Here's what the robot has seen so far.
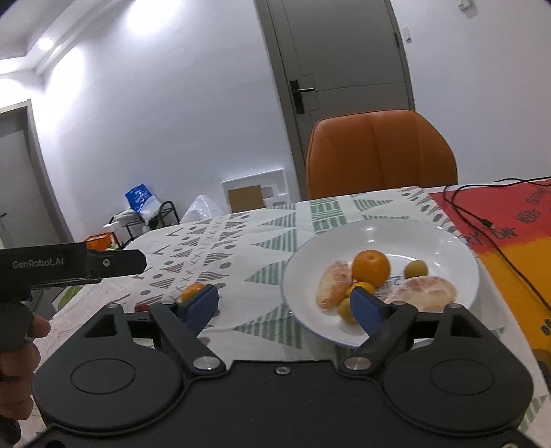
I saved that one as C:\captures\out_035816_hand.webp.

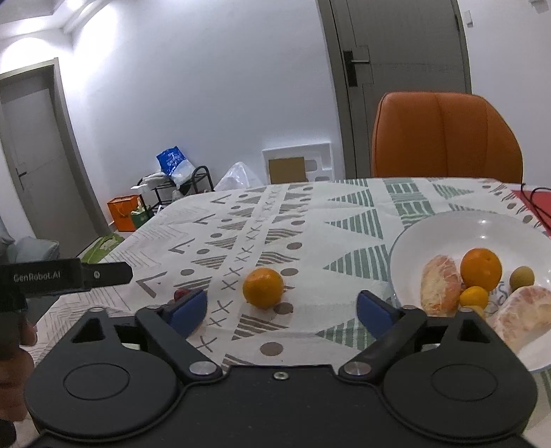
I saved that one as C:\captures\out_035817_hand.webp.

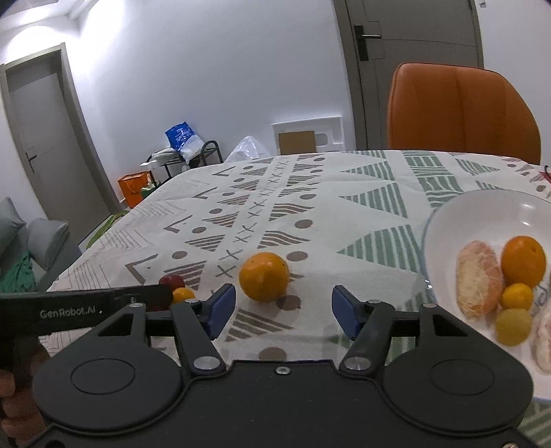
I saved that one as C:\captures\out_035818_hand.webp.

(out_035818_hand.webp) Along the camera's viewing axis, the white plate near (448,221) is 7 inches out.
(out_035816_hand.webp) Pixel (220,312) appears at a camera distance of 11 inches.
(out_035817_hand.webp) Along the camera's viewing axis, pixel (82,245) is 85 inches out.
